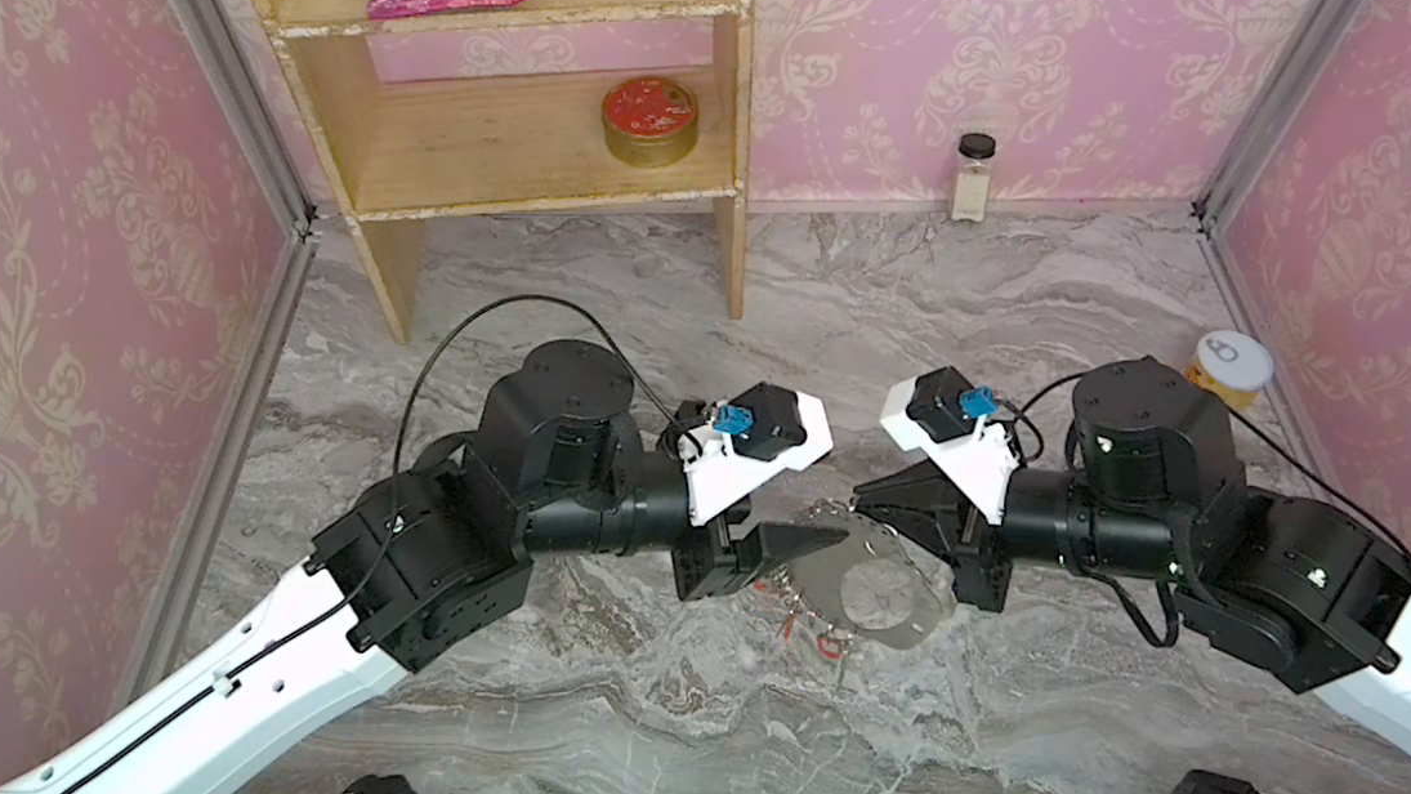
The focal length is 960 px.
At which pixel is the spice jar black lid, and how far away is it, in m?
(974, 150), 1.173 m
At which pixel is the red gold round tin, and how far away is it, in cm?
(648, 124), 96.5 cm
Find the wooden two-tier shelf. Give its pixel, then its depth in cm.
(402, 155), 99.0 cm
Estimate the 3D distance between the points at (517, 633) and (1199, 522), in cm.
61.9
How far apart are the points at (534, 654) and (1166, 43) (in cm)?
93.9
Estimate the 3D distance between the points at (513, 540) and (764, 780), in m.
0.45
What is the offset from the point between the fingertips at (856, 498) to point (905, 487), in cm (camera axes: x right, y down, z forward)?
2.4, -1.5, -4.1
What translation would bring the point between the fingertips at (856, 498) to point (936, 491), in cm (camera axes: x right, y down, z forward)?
3.8, -1.7, -6.4
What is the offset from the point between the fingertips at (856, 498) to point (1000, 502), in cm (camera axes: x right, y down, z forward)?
7.2, -1.4, -7.9
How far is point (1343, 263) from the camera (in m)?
1.04
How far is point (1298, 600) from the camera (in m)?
0.45
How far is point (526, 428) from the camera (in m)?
0.44
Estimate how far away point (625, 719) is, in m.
0.83
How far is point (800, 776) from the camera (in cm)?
80.5
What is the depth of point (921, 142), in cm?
119.4
